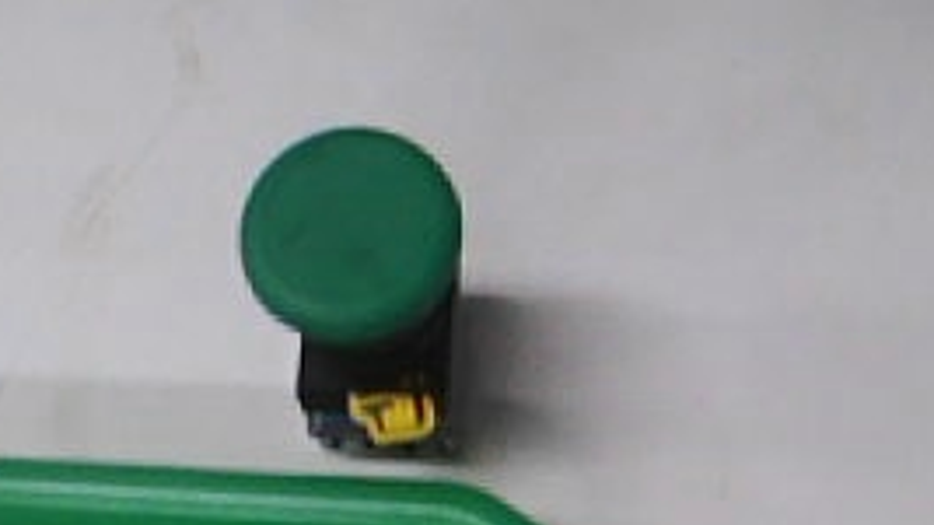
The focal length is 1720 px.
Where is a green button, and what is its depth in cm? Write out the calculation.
Pixel: (351, 239)
Endpoints: (243, 236), (460, 236)
Size in the image = 460 - 243 = 217 px
Physical size ≈ 3.7 cm
Depth = focal length * physical size / size in the image = 1720 * 3.7 / 217 = 29.3 cm
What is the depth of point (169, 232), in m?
0.39
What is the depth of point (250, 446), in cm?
36.7
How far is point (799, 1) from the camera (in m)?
0.39
